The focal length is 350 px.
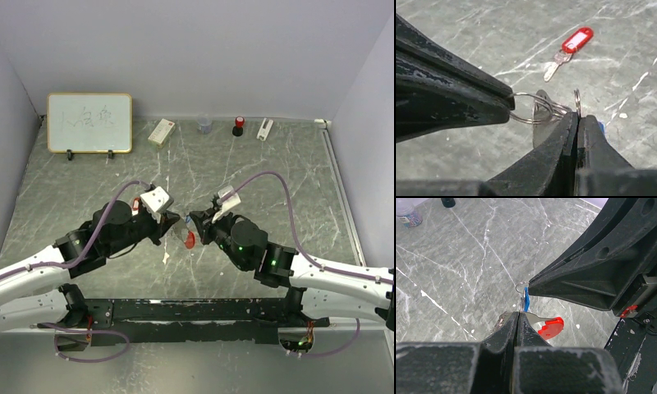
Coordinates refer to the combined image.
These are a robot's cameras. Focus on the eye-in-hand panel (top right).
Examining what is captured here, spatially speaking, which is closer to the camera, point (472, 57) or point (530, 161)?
point (530, 161)

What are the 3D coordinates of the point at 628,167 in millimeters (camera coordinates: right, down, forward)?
(25, 17, 85)

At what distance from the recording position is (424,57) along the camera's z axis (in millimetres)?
139

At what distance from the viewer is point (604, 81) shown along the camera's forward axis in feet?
1.350

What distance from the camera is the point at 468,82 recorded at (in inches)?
5.83

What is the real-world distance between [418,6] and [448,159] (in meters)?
0.284

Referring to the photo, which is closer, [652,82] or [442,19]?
[652,82]

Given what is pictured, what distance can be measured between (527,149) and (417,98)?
26.5 cm

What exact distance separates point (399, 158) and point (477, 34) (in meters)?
0.191

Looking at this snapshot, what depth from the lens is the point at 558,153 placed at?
0.099 metres

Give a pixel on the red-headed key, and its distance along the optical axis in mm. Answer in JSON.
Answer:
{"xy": [573, 42], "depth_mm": 450}

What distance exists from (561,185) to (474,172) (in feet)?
1.125

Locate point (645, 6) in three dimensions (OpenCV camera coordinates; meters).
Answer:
(0.159, -0.123, 0.448)

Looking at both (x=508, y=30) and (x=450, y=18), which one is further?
(x=450, y=18)

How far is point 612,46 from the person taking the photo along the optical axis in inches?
17.03

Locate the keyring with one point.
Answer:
(536, 110)

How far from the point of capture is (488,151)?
415mm

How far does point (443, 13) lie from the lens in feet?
1.857

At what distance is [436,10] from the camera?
575 millimetres
